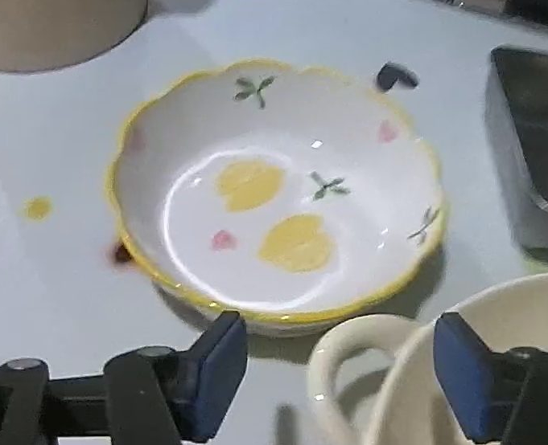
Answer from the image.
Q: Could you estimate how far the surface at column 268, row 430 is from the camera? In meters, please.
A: around 0.236 m
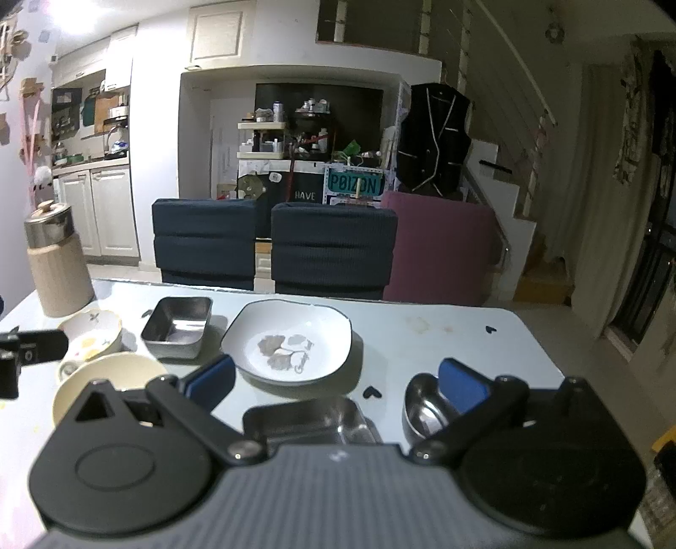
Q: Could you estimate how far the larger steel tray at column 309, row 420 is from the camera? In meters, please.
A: around 0.357 m
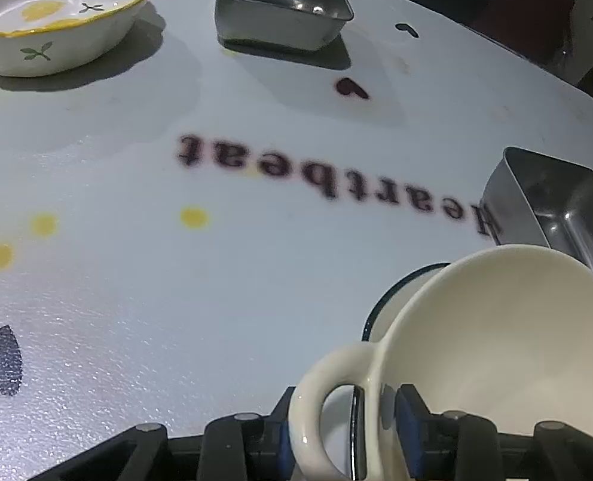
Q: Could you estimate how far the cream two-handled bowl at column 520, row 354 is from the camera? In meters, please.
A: around 0.194 m
